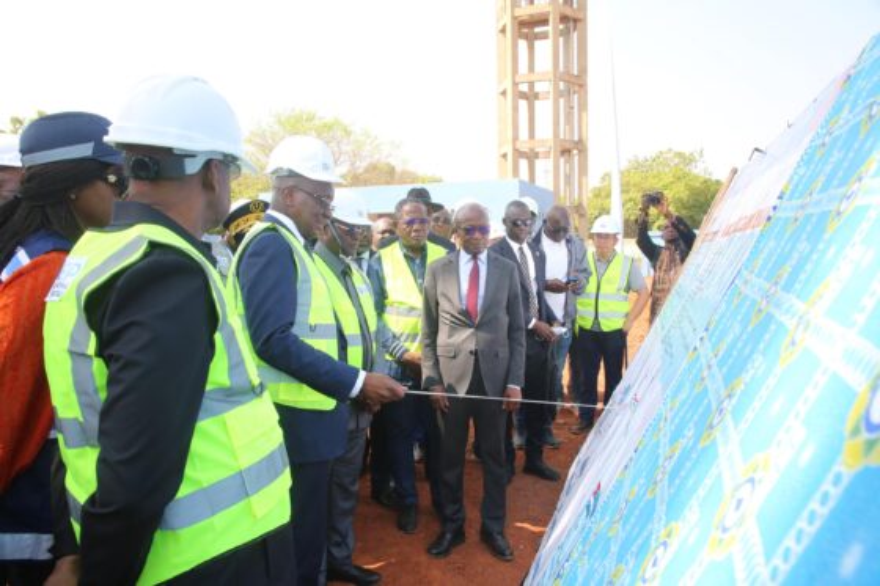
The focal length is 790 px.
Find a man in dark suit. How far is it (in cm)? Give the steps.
Position in the image: (300, 338)
Endpoints: (285, 140), (322, 580)
Apparent size = sqrt((322 - 285)^2 + (580 - 140)^2) = 442 px
Actual size ≈ 152.1 cm
Distance from the camera = focal length * actual size / apparent size = 790 * 152.1 / 442 = 271.9 cm
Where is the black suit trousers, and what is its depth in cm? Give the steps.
Position in the image: (489, 456)
Endpoints: (475, 360), (487, 530)
Apparent size = sqrt((487 - 475)^2 + (530 - 360)^2) = 170 px
Actual size ≈ 81.6 cm
Distance from the camera = focal length * actual size / apparent size = 790 * 81.6 / 170 = 379.2 cm
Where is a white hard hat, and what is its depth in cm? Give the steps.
Position in the image: (179, 118)
Endpoints: (121, 109), (241, 129)
Apparent size = sqrt((241 - 121)^2 + (129 - 109)^2) = 122 px
Actual size ≈ 28.5 cm
Distance from the camera = focal length * actual size / apparent size = 790 * 28.5 / 122 = 184.5 cm
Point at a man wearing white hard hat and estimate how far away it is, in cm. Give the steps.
Position in the image: (167, 368)
Endpoints: (148, 80), (176, 580)
Apparent size = sqrt((176 - 148)^2 + (580 - 80)^2) = 501 px
Actual size ≈ 109.9 cm
Distance from the camera = focal length * actual size / apparent size = 790 * 109.9 / 501 = 173.3 cm
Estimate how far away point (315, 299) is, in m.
2.771
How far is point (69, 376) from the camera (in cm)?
173.9
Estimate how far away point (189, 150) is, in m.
1.854
